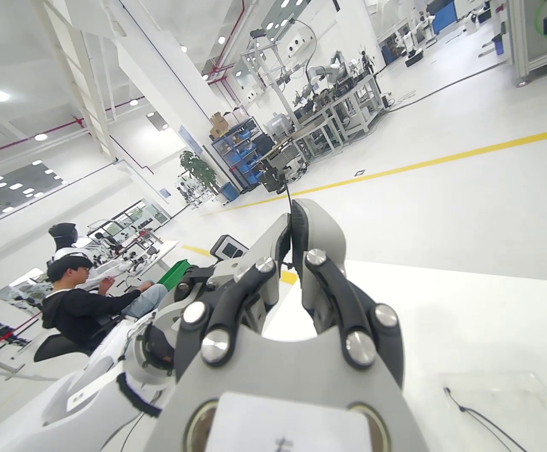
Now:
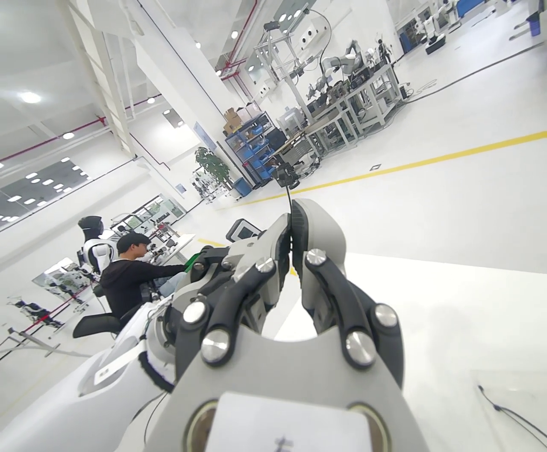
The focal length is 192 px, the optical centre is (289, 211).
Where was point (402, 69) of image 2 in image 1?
[384, 80]
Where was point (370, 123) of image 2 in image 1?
[355, 130]
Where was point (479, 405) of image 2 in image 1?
[446, 407]
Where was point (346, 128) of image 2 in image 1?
[332, 134]
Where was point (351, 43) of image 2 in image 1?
[335, 54]
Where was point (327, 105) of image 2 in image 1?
[314, 111]
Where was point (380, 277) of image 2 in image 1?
[359, 282]
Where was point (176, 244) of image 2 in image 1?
[158, 251]
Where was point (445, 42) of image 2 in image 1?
[423, 56]
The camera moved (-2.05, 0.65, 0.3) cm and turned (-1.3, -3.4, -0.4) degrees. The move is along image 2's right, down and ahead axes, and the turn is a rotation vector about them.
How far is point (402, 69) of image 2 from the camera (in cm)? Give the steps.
Match in image 1: (384, 80)
Lens distortion: small
Corrected for the turn = (384, 80) rotated by (1.3, 3.4, 0.4) degrees = (401, 70)
Shift in x = 401 − 402 = -1 px, too small to triangulate
Depth by eye ≈ 494.0 cm
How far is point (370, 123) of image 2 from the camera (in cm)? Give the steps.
Match in image 1: (355, 130)
Lens distortion: small
Corrected for the turn = (355, 130) rotated by (1.3, 3.4, 0.4) degrees = (369, 123)
Shift in x = 369 − 370 = -1 px, too small to triangulate
Depth by eye ≈ 344.9 cm
